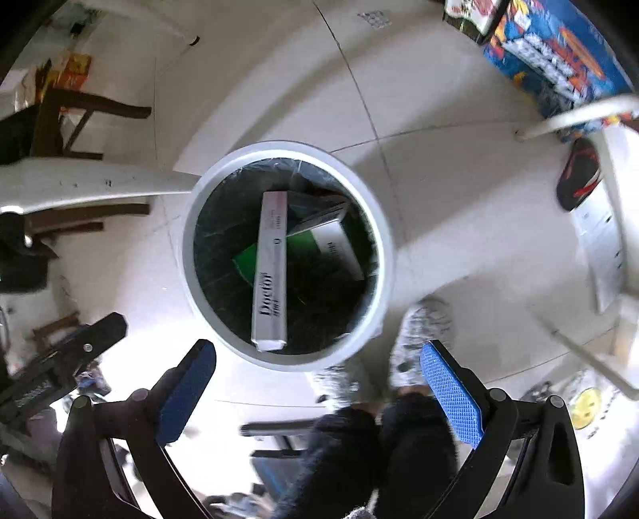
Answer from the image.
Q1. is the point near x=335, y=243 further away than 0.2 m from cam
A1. Yes

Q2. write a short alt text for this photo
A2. a top-down view of a round bin on a tiled floor, with a gripper's jaws and a person's feet near the bottom.

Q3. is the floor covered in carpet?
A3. no, it's tiled

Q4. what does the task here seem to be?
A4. it looks like someone is using a gripper to put empty boxes into a bin or take them out.

